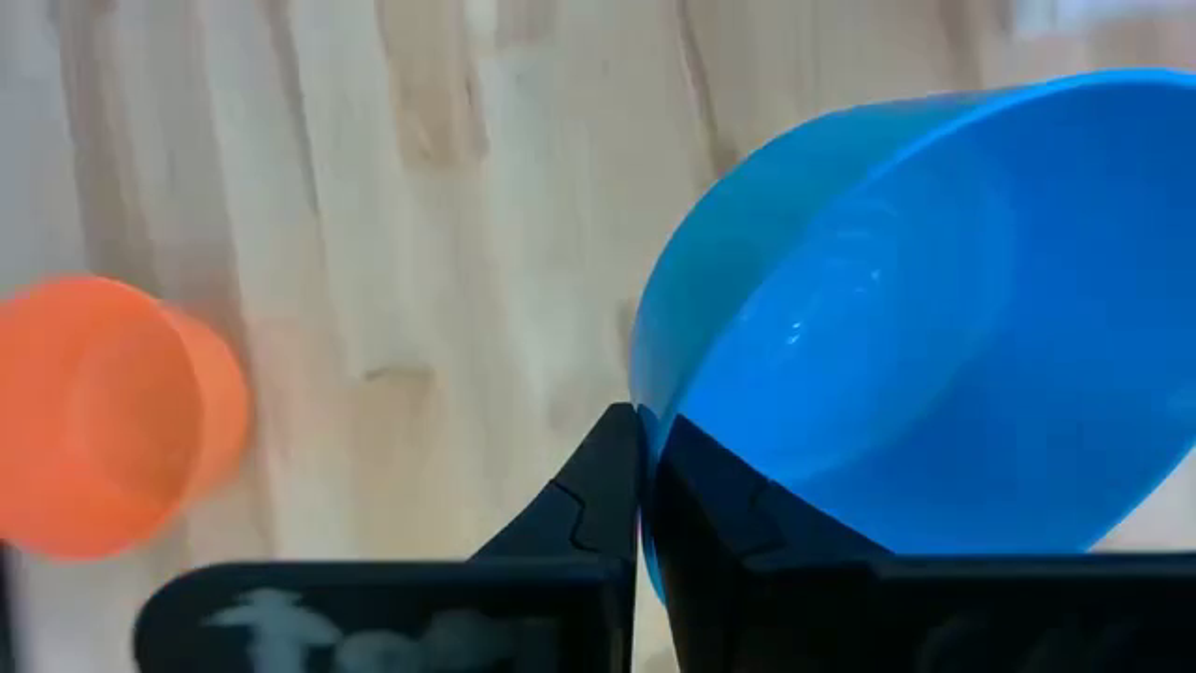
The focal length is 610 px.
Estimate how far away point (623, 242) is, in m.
0.28
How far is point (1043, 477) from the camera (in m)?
0.14
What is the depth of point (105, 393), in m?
0.29
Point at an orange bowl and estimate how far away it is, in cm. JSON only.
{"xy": [122, 380], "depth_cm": 29.2}
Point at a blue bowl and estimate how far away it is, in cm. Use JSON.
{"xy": [916, 320], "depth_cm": 14.5}
